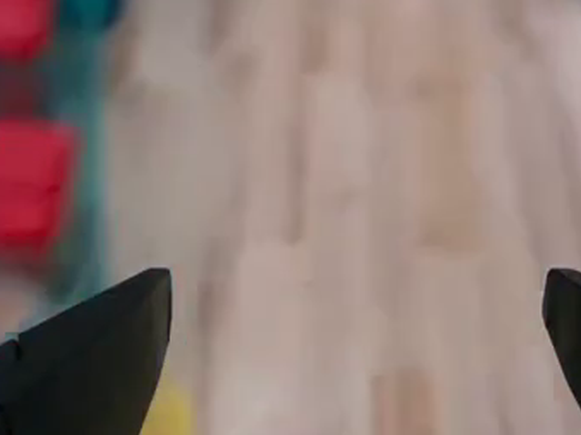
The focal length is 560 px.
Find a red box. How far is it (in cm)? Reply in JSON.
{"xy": [11, 202], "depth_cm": 25.5}
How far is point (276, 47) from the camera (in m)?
0.453
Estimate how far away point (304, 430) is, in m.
0.321
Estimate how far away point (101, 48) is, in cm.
40.9
